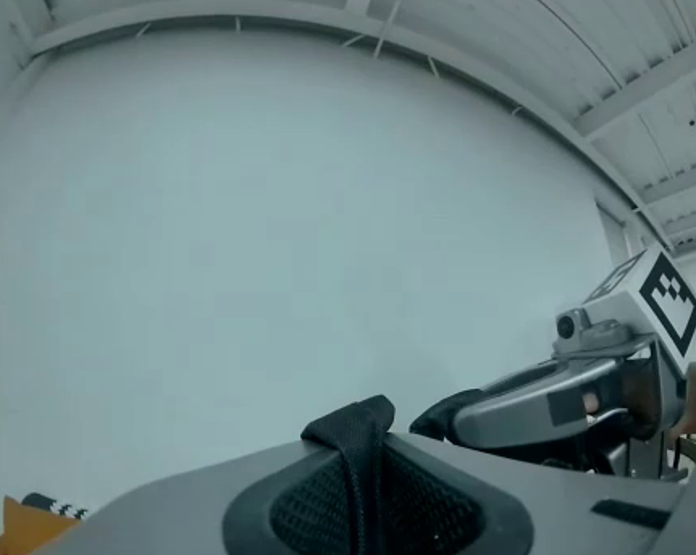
Input: Find a pale wall and give the pixel. Answer in JSON.
Output: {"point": [255, 226]}
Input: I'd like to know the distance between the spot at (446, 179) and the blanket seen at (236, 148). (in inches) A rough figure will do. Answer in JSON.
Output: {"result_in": null}
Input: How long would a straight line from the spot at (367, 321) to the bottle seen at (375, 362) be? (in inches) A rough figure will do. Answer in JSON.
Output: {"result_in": null}
Input: Compare the spot at (317, 91) with the spot at (315, 308): which one is closer to the camera? Answer in JSON.
Output: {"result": "spot at (315, 308)"}
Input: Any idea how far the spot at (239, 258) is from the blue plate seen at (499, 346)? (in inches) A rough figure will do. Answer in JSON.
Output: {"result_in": null}
